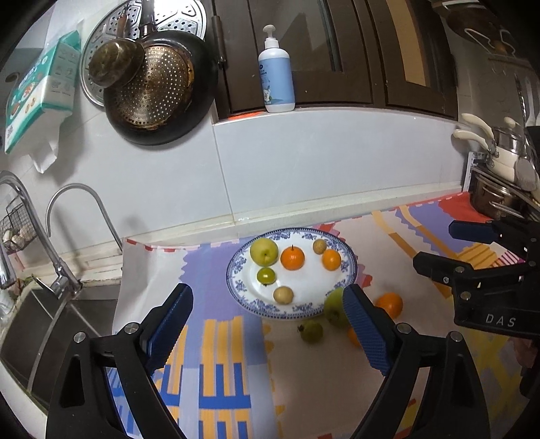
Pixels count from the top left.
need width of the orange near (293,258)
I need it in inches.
About 1.6 inches.
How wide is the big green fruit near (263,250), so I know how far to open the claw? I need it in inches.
About 1.9 inches.
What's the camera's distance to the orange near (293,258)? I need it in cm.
About 33.3 centimeters.
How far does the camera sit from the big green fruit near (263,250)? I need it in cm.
About 34.6 centimeters.
